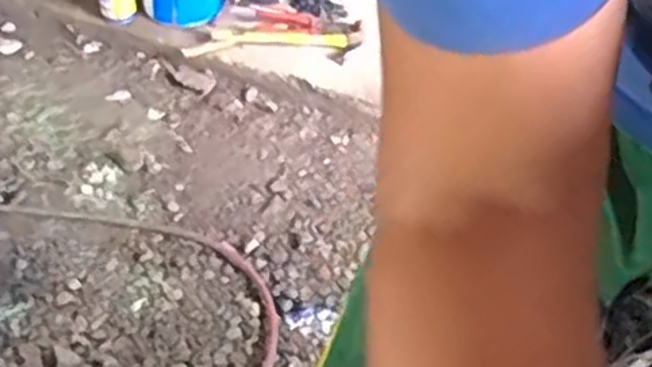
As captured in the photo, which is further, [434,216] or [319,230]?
[319,230]

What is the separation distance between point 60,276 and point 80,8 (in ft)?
2.216

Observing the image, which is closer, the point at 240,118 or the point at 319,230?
the point at 319,230

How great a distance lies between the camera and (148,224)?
1528 millimetres

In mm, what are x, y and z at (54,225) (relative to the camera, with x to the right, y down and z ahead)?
(-467, 72, 1500)

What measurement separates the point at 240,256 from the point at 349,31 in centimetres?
55.2

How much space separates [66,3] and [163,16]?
21.8 cm

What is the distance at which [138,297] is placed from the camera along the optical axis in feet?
4.647

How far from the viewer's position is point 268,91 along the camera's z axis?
5.728 ft

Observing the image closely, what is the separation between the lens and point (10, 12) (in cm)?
181.1

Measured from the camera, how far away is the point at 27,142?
1624 millimetres

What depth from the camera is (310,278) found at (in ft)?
4.784

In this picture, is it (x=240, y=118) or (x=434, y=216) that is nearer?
(x=434, y=216)

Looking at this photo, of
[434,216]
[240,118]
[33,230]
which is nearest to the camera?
[434,216]

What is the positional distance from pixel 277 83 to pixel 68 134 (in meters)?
0.417

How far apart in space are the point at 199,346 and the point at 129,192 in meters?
0.363

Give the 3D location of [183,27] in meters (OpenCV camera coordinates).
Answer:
(-0.298, -0.324, 1.806)

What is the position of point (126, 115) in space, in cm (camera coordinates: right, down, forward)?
(-39.2, -13.3, 170.5)

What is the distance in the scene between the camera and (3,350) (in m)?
1.328

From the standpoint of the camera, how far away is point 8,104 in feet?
5.662

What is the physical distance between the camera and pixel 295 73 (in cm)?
172.4

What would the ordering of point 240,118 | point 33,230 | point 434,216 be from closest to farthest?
1. point 434,216
2. point 33,230
3. point 240,118

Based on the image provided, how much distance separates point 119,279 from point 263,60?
54.2cm
